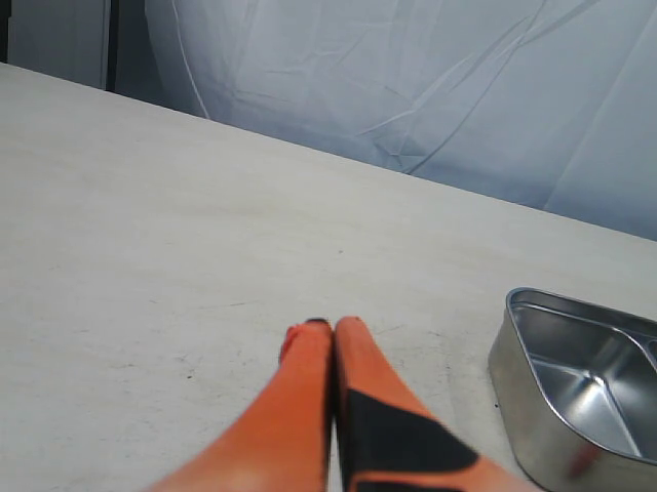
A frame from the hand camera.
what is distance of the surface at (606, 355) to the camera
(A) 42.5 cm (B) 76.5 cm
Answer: A
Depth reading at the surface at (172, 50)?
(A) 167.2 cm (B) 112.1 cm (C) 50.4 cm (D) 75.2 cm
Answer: D
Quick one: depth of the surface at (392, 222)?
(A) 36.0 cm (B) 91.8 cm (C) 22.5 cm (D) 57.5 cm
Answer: D
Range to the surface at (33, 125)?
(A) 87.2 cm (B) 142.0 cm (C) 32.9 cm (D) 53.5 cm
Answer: D
